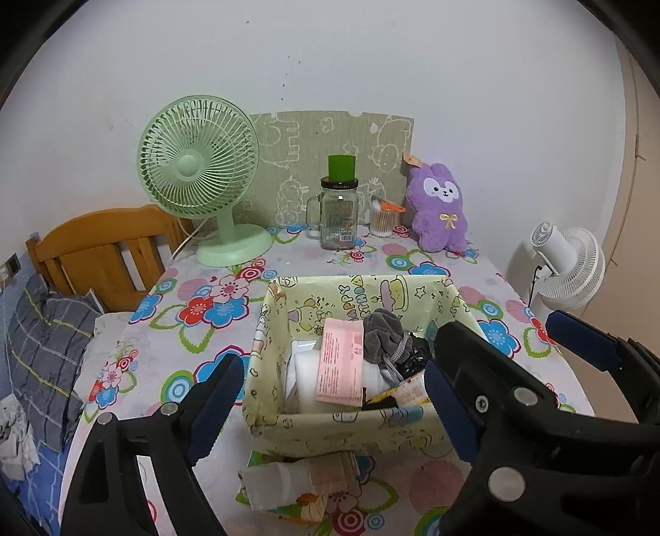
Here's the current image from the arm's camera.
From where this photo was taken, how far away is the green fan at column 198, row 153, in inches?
11.8 in
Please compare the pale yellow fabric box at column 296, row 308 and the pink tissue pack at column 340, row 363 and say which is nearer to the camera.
the pink tissue pack
